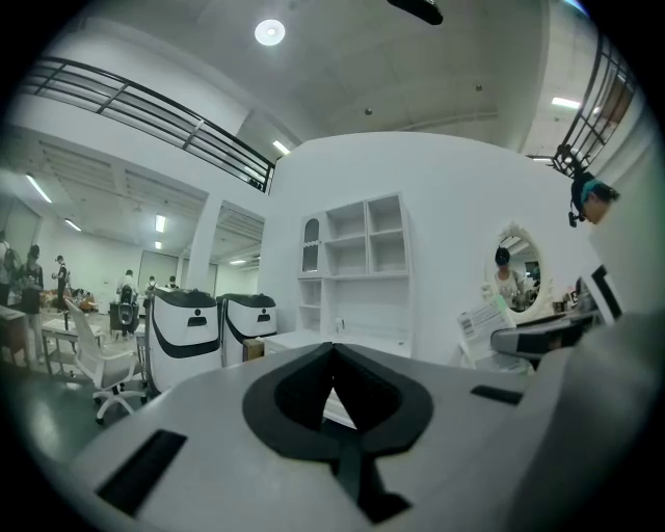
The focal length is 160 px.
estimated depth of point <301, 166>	2.38 meters
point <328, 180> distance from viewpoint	1.95 meters
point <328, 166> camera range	2.02 meters
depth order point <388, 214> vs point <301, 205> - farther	Point <301, 205>
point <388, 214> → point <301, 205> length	1.25 meters
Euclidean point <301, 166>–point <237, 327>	2.55 meters
